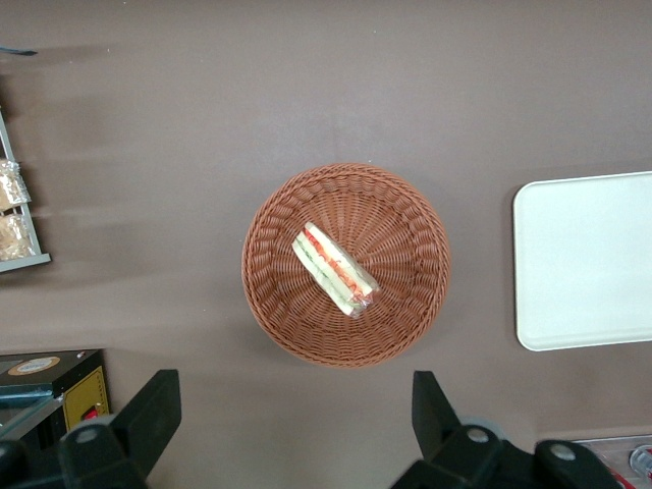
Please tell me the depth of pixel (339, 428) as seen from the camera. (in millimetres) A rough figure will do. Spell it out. Six hundred forty-seven millimetres.
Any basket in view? Yep.
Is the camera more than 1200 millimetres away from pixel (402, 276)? Nope.
